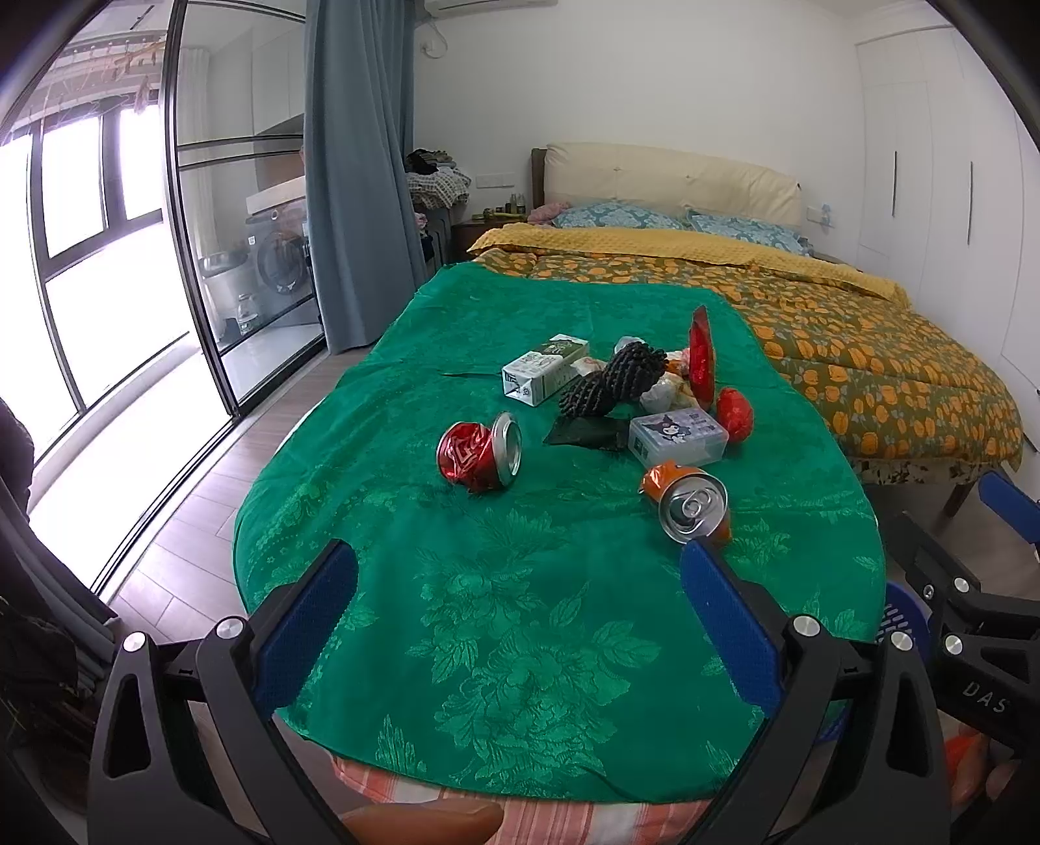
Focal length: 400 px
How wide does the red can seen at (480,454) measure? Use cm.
7.8
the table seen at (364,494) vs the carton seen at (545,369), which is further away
carton
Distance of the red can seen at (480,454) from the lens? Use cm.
32.3
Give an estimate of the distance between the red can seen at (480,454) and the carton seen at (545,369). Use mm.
169
